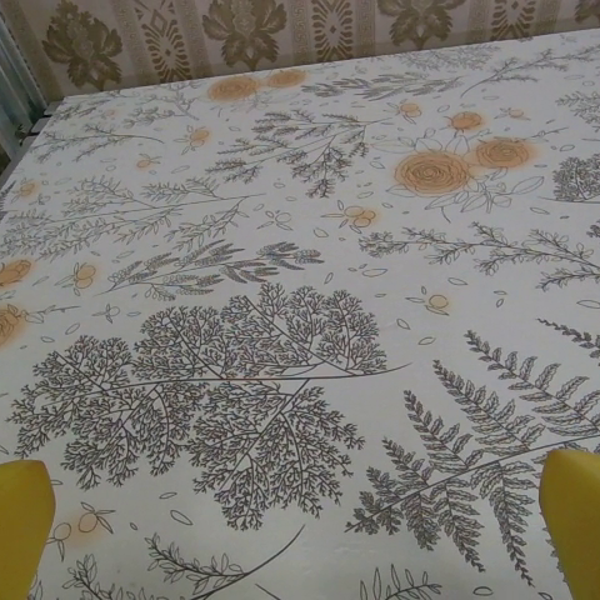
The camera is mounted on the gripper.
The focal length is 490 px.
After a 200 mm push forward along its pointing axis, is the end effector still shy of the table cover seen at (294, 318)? No.
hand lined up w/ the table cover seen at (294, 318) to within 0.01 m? No.
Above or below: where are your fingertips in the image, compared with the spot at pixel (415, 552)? Above.
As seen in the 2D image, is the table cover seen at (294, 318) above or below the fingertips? Above.
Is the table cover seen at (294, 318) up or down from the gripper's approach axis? Down.
